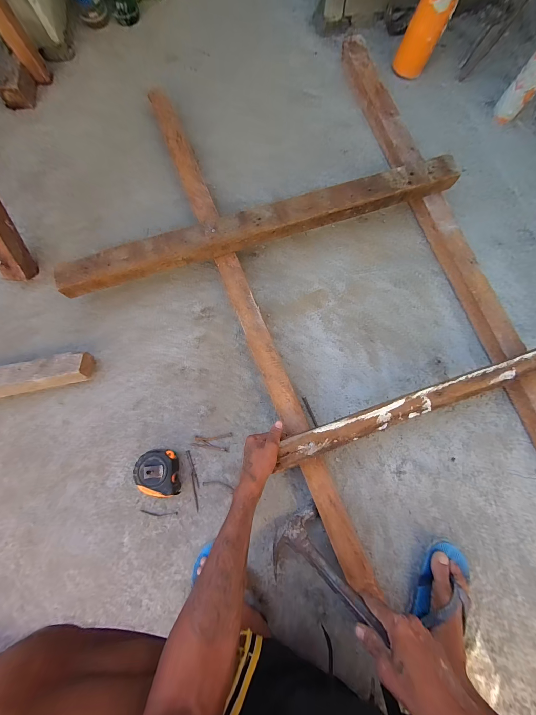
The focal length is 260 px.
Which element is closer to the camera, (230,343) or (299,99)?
(230,343)

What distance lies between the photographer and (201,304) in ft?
1.996

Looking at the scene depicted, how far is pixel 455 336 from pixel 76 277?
0.817 metres

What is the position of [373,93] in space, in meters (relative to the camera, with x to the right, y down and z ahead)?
(0.276, -0.686, 0.677)

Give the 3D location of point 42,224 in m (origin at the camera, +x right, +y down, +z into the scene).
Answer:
(-0.571, -0.337, 0.660)

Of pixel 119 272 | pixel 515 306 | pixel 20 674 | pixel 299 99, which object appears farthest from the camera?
pixel 299 99

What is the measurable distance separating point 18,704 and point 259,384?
46.2 centimetres

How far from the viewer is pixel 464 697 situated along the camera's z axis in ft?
0.890

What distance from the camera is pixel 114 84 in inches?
31.56

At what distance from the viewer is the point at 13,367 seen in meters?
0.541

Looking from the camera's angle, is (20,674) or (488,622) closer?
(20,674)

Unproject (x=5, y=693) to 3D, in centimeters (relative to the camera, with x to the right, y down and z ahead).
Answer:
(-21.0, 27.0, 20.9)

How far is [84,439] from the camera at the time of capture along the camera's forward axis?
0.548 meters

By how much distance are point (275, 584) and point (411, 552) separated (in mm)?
270

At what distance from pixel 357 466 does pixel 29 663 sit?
49.8 centimetres

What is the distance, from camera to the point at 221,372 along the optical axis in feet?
1.898

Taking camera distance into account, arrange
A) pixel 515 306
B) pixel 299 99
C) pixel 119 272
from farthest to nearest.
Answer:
pixel 299 99
pixel 515 306
pixel 119 272

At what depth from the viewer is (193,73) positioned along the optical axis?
0.767 meters

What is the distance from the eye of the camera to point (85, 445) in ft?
1.791

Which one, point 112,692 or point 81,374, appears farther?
point 81,374

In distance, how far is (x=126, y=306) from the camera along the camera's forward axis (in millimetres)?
607

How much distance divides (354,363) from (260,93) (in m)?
0.831

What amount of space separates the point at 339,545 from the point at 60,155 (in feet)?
3.737
